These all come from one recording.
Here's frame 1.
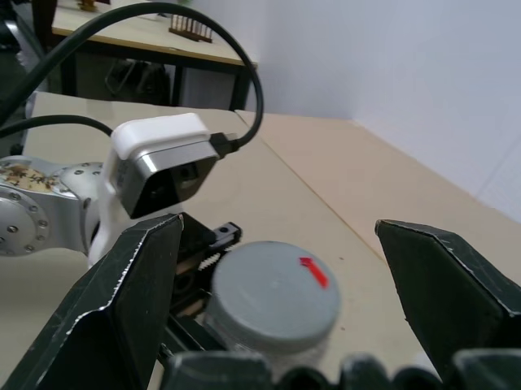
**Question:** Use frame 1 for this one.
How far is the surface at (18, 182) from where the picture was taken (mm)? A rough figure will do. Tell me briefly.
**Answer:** Approximately 195 mm.

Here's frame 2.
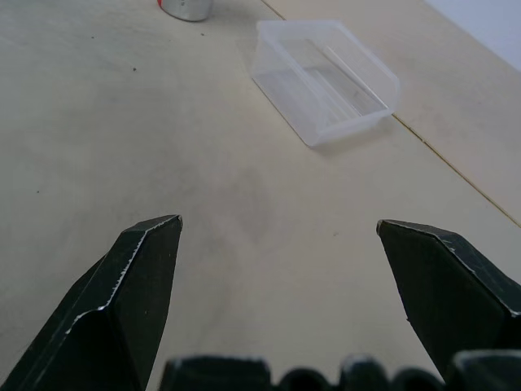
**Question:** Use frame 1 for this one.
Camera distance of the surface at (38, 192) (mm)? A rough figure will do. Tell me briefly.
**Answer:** 193 mm, roughly.

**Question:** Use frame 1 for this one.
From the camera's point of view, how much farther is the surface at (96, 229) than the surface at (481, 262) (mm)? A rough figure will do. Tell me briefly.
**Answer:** About 122 mm.

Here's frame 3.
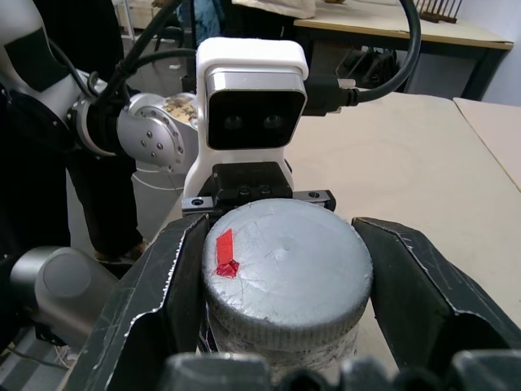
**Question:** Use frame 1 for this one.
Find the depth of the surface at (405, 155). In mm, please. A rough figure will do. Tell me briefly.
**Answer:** Looks like 807 mm.

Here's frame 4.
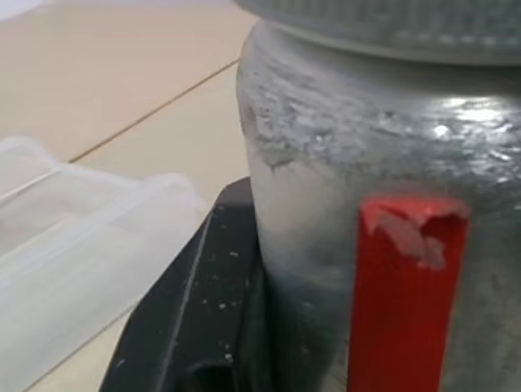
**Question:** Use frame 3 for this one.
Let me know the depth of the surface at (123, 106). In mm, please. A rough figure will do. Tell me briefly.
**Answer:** 259 mm, roughly.

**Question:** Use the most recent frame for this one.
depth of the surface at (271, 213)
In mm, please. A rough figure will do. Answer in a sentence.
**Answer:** I'd estimate 65 mm.

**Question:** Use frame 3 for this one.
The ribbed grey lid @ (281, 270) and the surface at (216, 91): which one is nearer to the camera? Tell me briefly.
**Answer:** Should be the ribbed grey lid @ (281, 270).

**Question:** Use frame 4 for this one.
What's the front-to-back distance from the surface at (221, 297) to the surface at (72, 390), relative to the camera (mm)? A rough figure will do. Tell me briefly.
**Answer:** 147 mm, approximately.

